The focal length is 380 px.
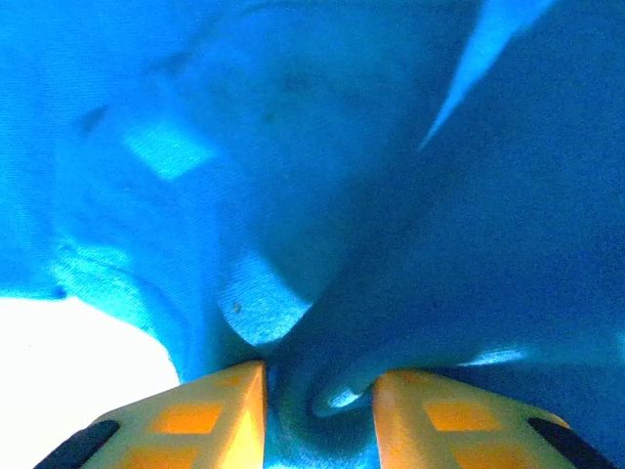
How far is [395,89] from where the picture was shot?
72 millimetres

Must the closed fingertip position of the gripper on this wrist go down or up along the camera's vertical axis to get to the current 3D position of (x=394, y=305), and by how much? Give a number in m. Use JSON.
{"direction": "up", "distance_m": 0.020}

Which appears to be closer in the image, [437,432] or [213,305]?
[437,432]

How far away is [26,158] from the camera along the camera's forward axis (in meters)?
0.09

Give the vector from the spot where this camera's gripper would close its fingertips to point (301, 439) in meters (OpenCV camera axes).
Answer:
(-0.005, 0.015, 0.001)

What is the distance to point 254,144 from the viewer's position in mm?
80

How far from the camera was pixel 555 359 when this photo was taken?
77mm

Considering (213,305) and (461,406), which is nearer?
(461,406)

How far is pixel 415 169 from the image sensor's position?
3.03 inches

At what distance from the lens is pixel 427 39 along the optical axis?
0.07 m

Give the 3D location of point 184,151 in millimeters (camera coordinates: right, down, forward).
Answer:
(-29, -19, 84)

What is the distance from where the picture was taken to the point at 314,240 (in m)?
0.09

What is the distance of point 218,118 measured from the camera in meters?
0.08

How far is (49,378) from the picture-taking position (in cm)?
13.4

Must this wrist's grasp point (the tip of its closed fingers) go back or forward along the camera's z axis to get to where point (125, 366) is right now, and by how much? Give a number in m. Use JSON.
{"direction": "forward", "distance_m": 0.028}

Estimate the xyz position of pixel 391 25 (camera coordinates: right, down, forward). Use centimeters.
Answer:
(1.4, -3.8, 6.8)

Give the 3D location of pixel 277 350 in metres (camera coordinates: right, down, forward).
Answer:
(-0.009, 0.027, 0.092)

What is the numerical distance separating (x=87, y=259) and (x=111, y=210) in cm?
1.7

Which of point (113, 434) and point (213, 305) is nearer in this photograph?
point (113, 434)

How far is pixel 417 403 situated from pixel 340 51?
0.07m

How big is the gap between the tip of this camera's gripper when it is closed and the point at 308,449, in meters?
0.02

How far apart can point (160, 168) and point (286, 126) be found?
31mm

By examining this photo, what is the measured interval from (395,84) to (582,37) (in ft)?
0.10

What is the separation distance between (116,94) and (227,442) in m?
0.08

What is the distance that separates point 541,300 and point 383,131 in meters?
0.05
